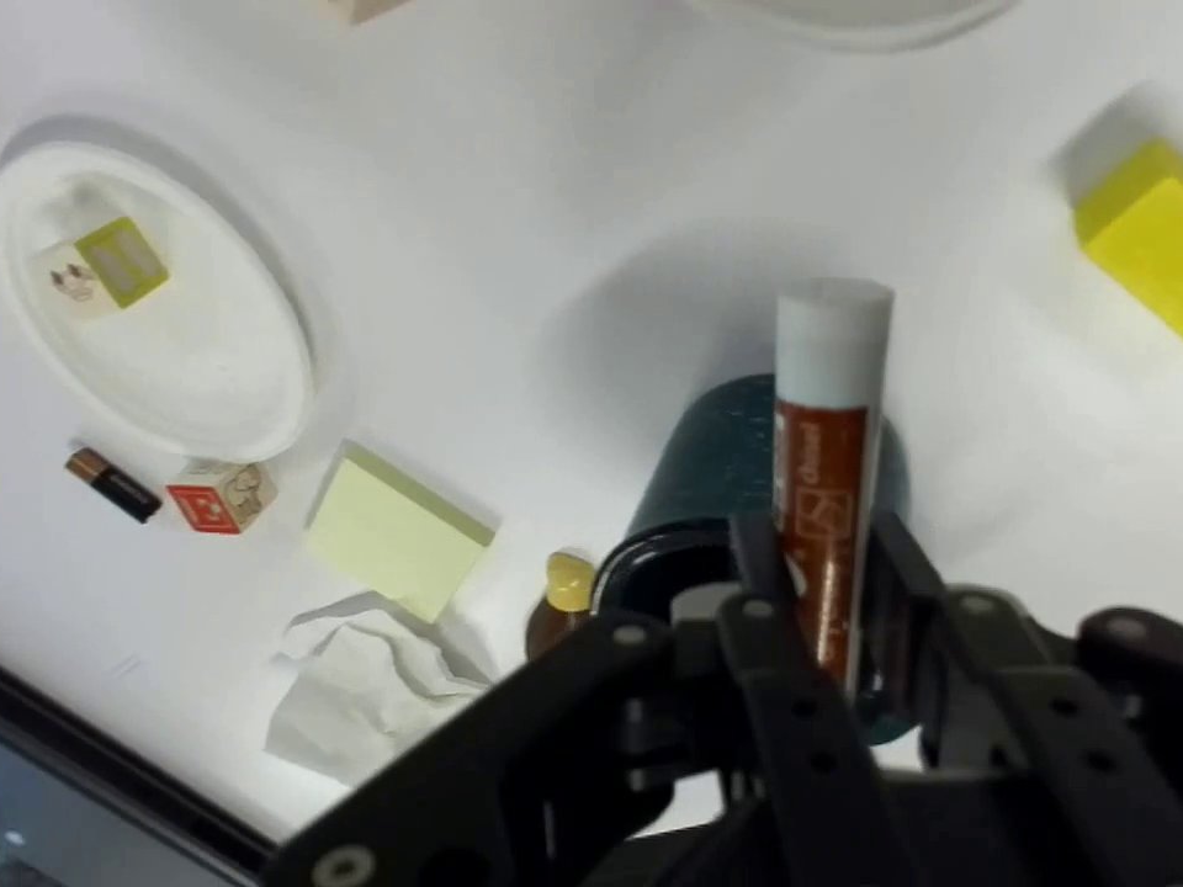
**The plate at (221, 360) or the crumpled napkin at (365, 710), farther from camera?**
the crumpled napkin

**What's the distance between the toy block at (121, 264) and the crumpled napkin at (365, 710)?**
About 11.1 inches apart.

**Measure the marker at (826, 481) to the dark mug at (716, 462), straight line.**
Estimated: 5.4 inches.

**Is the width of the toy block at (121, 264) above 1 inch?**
Yes.

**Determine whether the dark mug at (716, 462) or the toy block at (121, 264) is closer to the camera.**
The dark mug.

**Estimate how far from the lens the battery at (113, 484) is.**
About 18.6 inches from the camera.

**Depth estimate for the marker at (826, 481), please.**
Around 5.8 inches.

